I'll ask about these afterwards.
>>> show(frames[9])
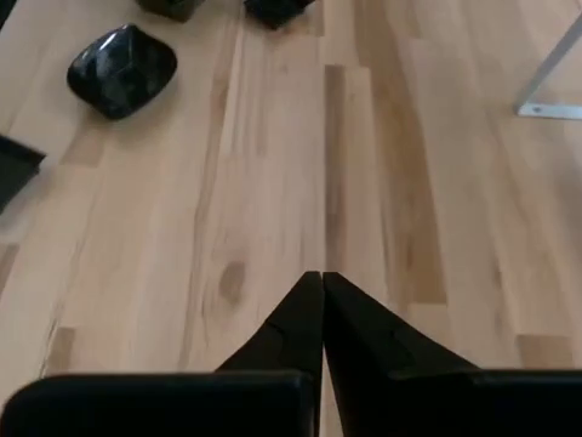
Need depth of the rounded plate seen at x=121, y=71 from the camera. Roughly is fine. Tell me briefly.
Roughly 35 centimeters from the viewpoint.
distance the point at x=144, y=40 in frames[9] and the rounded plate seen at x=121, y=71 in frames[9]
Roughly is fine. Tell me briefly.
Straight line: 3 centimeters.
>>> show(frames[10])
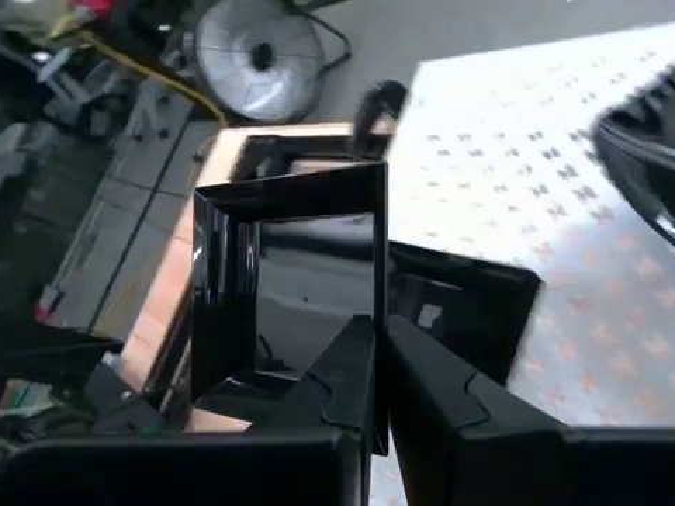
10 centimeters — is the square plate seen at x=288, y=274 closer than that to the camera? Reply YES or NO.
NO
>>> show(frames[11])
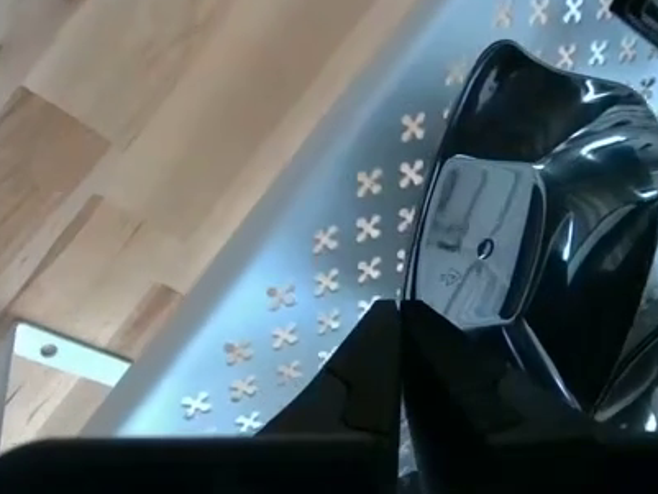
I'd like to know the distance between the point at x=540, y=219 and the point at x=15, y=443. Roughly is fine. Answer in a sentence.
It comes to 26 centimeters.
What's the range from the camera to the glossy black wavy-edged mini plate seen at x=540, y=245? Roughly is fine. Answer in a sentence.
It's roughly 13 centimeters from the lens.
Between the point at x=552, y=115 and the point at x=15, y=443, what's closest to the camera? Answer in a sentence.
That's the point at x=552, y=115.
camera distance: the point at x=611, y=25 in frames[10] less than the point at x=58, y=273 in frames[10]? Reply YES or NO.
YES
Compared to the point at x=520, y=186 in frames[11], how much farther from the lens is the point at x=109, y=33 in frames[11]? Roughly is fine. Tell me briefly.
Around 8 centimeters, I think.
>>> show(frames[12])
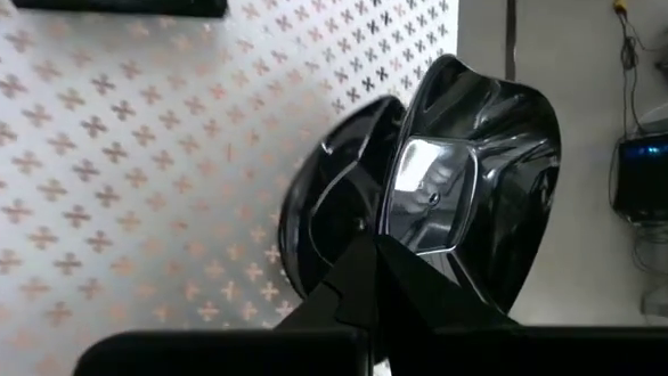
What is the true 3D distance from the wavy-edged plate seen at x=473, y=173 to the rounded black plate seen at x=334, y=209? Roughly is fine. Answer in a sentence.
The distance is about 5 centimeters.
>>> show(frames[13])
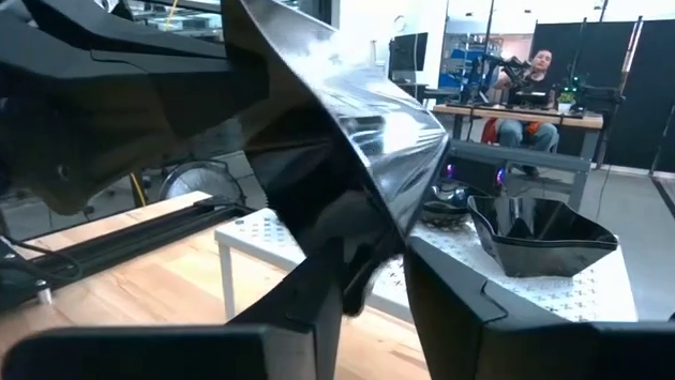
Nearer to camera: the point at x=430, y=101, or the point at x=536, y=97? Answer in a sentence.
The point at x=536, y=97 is nearer the lens.
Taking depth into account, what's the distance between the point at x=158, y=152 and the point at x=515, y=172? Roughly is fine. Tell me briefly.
approx 339 centimeters
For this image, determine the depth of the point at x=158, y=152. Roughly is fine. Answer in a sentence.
The camera is 12 centimeters from the point at x=158, y=152.
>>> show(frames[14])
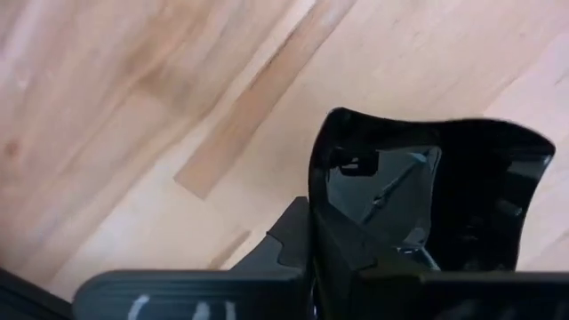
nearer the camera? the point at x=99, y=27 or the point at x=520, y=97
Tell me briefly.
Looks like the point at x=99, y=27.
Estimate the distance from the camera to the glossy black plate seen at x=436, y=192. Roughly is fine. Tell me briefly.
12 centimeters.
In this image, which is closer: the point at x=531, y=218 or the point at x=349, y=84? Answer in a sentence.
The point at x=349, y=84 is closest.
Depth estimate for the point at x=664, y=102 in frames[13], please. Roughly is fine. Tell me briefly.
Somewhere near 376 centimeters.
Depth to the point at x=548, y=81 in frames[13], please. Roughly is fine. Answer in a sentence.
The camera is 294 centimeters from the point at x=548, y=81 in frames[13].
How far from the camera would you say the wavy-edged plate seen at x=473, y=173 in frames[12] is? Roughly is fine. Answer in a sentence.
It's roughly 14 centimeters from the lens.
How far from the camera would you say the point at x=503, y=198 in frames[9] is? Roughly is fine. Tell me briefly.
Looks like 32 centimeters.
